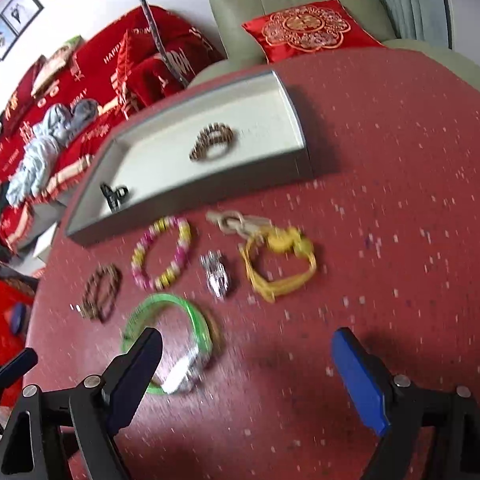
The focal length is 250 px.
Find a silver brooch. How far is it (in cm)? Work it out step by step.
Location: (217, 277)
Endpoints: (208, 251), (223, 297)
Size in the image = sqrt((223 - 208)^2 + (297 - 251)^2) = 48 px
Actual size ≈ 3.5 cm
Distance from the camera = focal length * actual size / size in the image = 250 * 3.5 / 48 = 18.2 cm
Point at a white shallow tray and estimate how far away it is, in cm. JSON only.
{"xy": [147, 159], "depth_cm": 30.4}
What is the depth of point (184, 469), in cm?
12.2
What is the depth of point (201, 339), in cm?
15.2
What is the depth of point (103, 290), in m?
0.22
